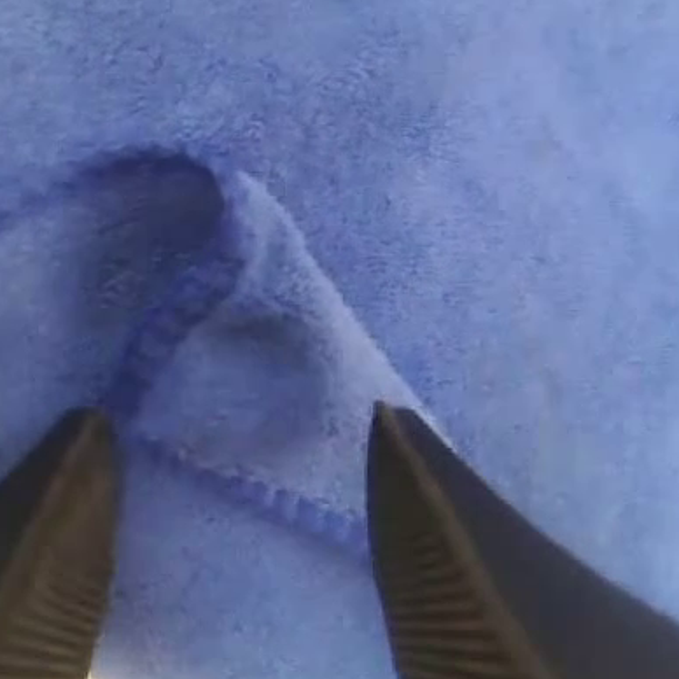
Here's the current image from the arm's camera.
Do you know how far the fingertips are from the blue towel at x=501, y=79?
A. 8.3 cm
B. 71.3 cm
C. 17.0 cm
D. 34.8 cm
A
